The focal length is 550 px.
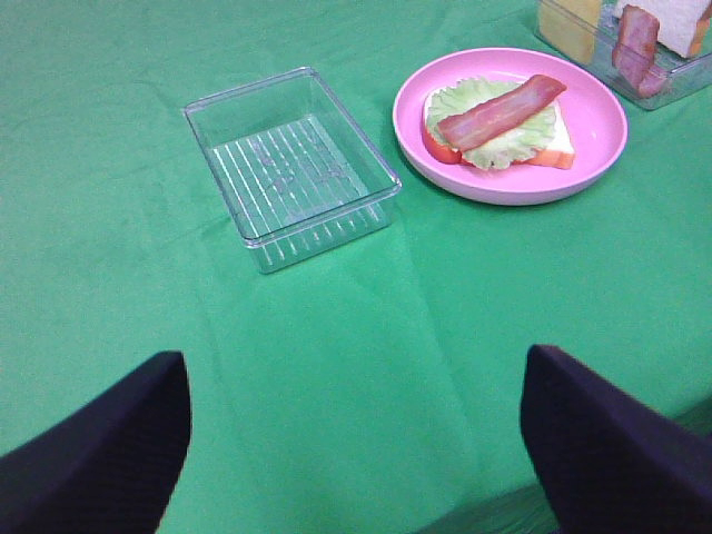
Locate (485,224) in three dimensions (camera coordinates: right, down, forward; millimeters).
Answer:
(113, -16, 469)

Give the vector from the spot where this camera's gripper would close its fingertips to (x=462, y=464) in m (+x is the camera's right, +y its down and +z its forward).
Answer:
(0.068, 0.107, 0.225)

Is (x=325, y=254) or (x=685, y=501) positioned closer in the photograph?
(x=685, y=501)

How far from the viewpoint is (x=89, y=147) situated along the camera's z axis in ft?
1.82

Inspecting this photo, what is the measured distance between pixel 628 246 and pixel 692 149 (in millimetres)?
146

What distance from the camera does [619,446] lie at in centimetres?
8.3

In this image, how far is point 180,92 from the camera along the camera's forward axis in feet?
1.99

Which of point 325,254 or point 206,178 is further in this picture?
point 206,178

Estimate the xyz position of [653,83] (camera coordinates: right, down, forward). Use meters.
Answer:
(0.291, -0.154, 0.538)

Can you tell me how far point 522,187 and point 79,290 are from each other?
38.2 centimetres

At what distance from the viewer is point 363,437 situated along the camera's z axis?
35.9cm

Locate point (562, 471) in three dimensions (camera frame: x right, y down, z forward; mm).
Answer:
(39, 42, 103)

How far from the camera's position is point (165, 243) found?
47.1 cm

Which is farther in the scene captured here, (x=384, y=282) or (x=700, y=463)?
(x=384, y=282)

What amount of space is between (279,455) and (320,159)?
0.913ft

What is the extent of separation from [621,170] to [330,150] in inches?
10.56

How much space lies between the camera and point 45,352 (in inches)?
16.14

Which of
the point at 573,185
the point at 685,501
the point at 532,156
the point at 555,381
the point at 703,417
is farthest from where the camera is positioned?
the point at 532,156

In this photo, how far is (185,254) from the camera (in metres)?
0.46

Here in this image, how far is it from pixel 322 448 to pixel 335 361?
0.204 feet

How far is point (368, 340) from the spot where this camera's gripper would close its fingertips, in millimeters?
286

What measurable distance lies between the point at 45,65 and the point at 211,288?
1.349 feet

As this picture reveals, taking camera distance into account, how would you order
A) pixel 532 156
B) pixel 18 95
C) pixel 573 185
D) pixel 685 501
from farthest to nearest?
pixel 18 95 > pixel 532 156 > pixel 573 185 > pixel 685 501

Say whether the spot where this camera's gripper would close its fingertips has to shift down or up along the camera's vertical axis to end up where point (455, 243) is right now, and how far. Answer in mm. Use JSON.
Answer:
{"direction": "up", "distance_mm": 31}

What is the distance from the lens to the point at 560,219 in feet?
1.54

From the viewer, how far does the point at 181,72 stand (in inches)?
24.83

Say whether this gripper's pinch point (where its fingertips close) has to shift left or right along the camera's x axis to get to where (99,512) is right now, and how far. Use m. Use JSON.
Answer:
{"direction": "left", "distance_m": 0.037}
